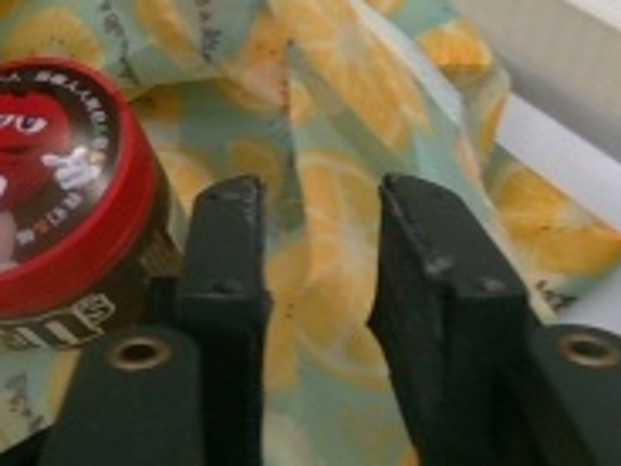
(1) Measure how much further back pixel (511, 62) is relative to pixel (86, 406).
Solution: 186 millimetres
(2) What's the depth to pixel (619, 265)?
Solution: 212 millimetres
(3) From this vantage point, how far off is pixel (332, 5)?
Solution: 158 millimetres
(4) How big is the depth gap between pixel (406, 1) and pixel (558, 440)?
Solution: 125 millimetres
(5) Less than 90 millimetres from the camera: is that where pixel (386, 133) is?
Solution: no
(6) Give an estimate of the distance between pixel (386, 133) and pixel (406, 1).
Solution: 61 millimetres
